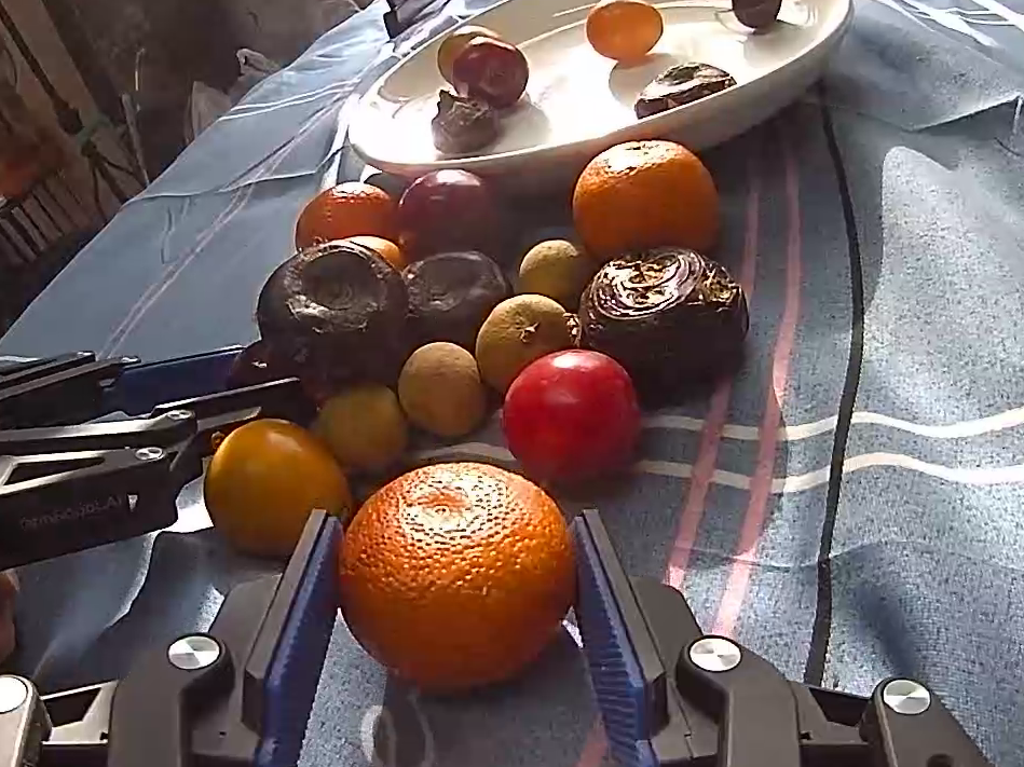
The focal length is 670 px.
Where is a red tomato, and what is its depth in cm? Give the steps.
Pixel: (570, 411)
Opposite edges: (503, 430), (636, 399)
Size in the image = sqrt((636 - 503)**2 + (430 - 399)**2) = 137 px
Actual size ~ 3.1 cm
Depth = focal length * actual size / size in the image = 670 * 3.1 / 137 = 15.2 cm
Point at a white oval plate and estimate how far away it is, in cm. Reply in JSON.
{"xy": [575, 110], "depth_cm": 29.0}
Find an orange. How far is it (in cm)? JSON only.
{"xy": [455, 562], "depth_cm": 10.4}
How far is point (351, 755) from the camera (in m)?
0.113
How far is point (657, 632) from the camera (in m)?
0.085
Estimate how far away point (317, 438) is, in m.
0.172
